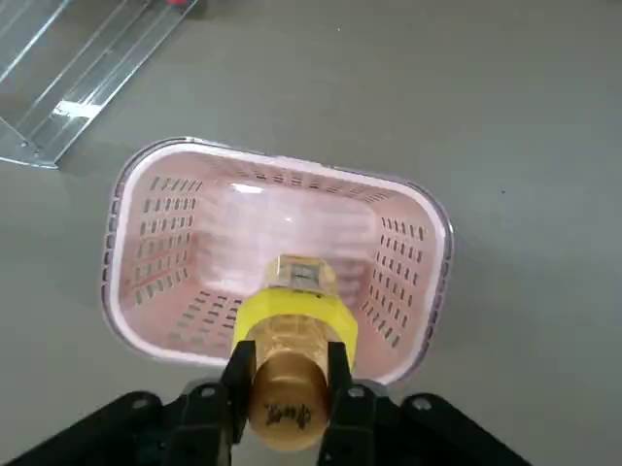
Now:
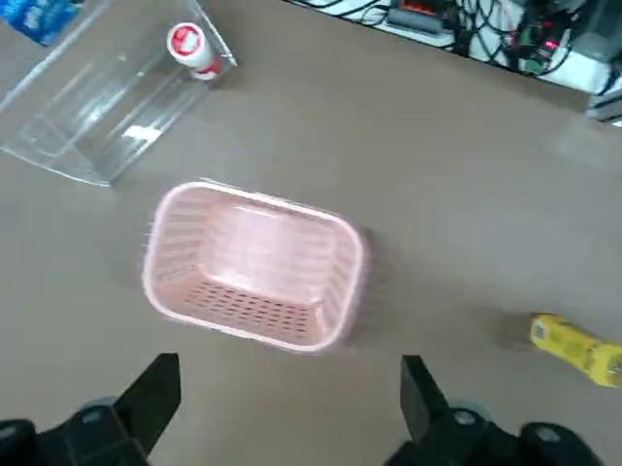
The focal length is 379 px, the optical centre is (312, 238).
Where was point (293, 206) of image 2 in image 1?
[335, 170]
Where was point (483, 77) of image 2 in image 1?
out of view
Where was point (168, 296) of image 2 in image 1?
[151, 322]
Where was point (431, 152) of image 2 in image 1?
[500, 90]
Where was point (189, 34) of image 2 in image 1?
out of view
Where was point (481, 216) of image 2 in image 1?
[569, 174]
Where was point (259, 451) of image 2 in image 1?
out of view
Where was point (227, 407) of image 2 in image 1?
[247, 450]
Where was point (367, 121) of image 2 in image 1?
[411, 52]
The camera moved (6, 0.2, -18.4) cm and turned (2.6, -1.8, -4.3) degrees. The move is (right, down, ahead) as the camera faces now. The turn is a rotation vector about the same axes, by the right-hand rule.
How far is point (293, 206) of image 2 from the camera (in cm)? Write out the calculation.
In image 1: (335, 170)
Lens distortion: small
Corrected for the turn = (335, 170) rotated by (-2.6, 1.8, 4.3) degrees = (351, 190)
Parallax in x = 351 − 293 = 58 px
Pixels from centre = 351 − 312 = 39 px
Depth = (focal length × move right − pixels from centre × move ahead) ÷ parallax = (379 × 6 − 39 × (-18.4)) ÷ 58 = (2274 − (-717.6)) ÷ 58 = 2991.6 ÷ 58 = 51.6 cm
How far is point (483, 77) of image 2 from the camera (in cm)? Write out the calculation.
In image 1: out of view, so can't triangulate
Estimated depth ≈ 65.7 cm
